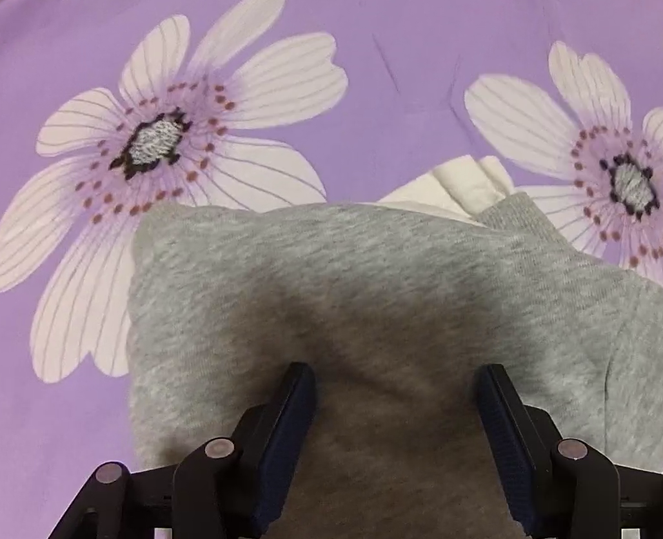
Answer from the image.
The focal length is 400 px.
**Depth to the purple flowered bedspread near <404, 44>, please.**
Depth: 22.4cm.

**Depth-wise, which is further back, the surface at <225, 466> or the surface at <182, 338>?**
The surface at <182, 338>, it's more distant.

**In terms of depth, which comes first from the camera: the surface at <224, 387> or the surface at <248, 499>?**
The surface at <248, 499> is closer to the camera.

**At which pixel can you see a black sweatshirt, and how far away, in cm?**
The camera can't see the black sweatshirt from here.

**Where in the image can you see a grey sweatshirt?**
<378, 321>

